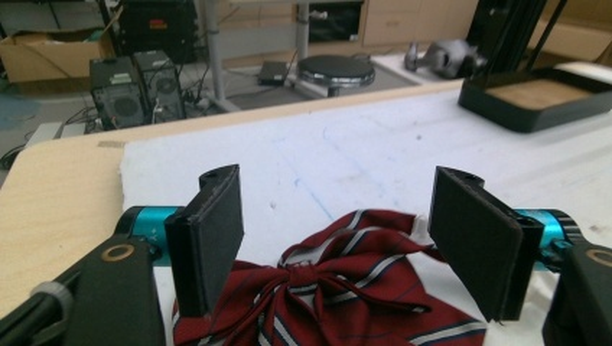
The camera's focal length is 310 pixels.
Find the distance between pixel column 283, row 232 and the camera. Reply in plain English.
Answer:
21 cm or so.
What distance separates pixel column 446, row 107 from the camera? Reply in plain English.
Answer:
Around 40 cm.
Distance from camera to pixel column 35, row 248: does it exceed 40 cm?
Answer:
no
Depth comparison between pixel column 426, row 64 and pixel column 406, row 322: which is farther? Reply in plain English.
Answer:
Looks like pixel column 426, row 64.
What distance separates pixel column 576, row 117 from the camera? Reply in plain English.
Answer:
Around 37 cm.
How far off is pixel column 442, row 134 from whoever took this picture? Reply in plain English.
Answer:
The depth is 34 cm.
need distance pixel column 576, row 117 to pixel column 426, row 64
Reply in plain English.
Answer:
I'd say 233 cm.
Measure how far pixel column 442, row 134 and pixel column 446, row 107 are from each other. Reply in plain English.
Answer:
About 8 cm.
